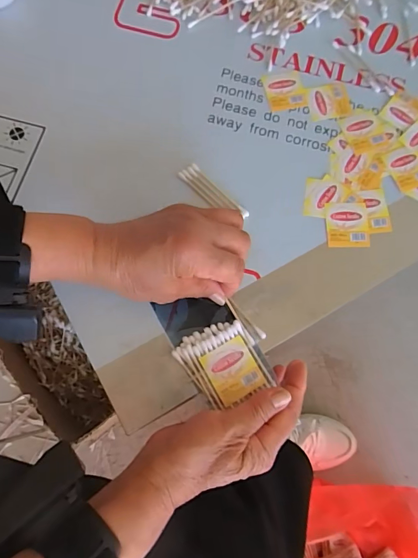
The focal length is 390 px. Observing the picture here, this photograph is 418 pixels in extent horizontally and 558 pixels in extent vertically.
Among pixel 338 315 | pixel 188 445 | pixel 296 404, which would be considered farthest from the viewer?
pixel 338 315

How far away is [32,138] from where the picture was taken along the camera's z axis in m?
0.372

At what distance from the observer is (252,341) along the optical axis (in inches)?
12.71

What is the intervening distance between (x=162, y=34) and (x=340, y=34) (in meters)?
0.191

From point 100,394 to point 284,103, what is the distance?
0.558m

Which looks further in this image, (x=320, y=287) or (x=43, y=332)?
(x=43, y=332)

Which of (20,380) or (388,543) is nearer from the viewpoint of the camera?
(20,380)

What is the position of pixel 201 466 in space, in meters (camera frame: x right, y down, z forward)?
(-0.005, 0.127, 0.264)

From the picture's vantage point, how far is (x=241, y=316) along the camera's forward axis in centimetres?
32.8

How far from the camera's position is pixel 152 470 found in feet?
0.853

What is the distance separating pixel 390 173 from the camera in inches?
14.74

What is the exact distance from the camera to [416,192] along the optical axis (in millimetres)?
372

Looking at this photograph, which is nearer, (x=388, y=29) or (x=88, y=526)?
(x=88, y=526)

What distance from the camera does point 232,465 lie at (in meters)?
0.265

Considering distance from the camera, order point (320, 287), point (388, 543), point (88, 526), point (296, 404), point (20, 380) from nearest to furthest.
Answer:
1. point (88, 526)
2. point (296, 404)
3. point (320, 287)
4. point (20, 380)
5. point (388, 543)

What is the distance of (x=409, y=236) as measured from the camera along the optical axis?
36.0cm

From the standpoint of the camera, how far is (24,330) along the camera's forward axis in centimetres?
28.0

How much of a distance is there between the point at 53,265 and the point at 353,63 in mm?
365

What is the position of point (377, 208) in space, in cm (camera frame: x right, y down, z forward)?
(15.9, -6.6, 36.5)

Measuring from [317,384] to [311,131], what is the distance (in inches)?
20.88

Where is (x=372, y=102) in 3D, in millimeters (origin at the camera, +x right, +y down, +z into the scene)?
(166, -180, 396)

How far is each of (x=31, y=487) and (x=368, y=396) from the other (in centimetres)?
68.2

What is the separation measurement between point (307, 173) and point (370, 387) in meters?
0.562
